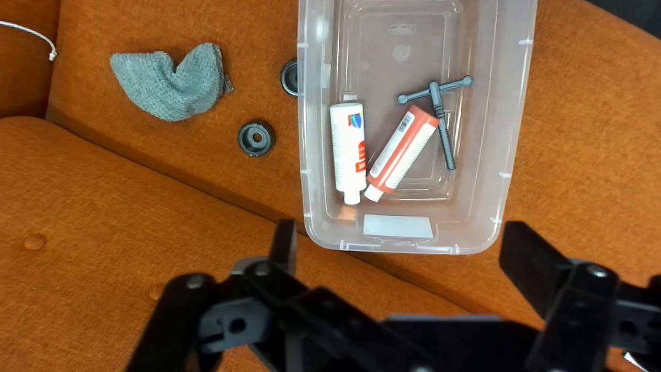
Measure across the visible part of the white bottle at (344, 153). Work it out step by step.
True size ≈ 5.1 cm
Edge pixels: (333, 155), (365, 152)
Size in pixels = √((365 − 333)² + (155 − 152)²) = 32 px
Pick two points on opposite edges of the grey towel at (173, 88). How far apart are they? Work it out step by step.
True size ≈ 9.7 cm
Edge pixels: (169, 56), (177, 120)
Size in pixels = √((177 − 169)² + (120 − 56)²) = 64 px
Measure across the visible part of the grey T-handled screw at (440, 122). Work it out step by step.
True size ≈ 14.8 cm
Edge pixels: (432, 81), (451, 171)
Size in pixels = √((451 − 432)² + (171 − 81)²) = 92 px
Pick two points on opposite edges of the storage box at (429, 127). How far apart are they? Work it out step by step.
True size ≈ 28.5 cm
Edge pixels: (298, 127), (519, 127)
Size in pixels = 519 − 298 = 221 px
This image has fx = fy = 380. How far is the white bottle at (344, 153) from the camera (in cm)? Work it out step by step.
Depth = focal length × true size / size in pixels = 380 × 5.1 / 32 = 60.6 cm
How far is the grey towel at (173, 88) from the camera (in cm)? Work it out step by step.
Depth = focal length × true size / size in pixels = 380 × 9.7 / 64 = 57.6 cm
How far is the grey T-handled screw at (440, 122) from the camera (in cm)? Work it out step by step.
Depth = focal length × true size / size in pixels = 380 × 14.8 / 92 = 61.1 cm
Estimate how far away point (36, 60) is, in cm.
65.4
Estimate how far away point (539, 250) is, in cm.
13.2
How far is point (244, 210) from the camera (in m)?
0.705
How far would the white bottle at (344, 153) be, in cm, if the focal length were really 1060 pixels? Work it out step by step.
Depth = focal length × true size / size in pixels = 1060 × 5.1 / 32 = 168.9 cm
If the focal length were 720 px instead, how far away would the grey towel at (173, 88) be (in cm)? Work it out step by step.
Depth = focal length × true size / size in pixels = 720 × 9.7 / 64 = 109.1 cm
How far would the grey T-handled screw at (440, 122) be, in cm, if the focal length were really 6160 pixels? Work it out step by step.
Depth = focal length × true size / size in pixels = 6160 × 14.8 / 92 = 991.0 cm
